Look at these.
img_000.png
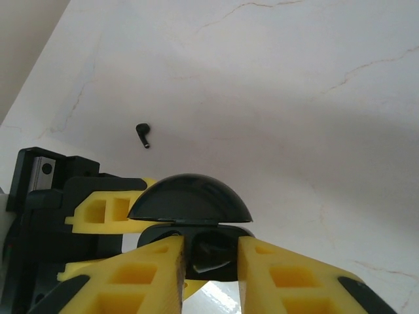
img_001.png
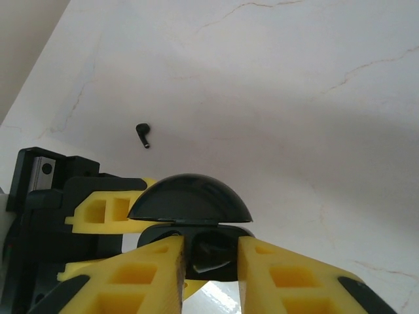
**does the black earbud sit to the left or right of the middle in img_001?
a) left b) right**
a

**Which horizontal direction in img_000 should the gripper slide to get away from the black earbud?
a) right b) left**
a

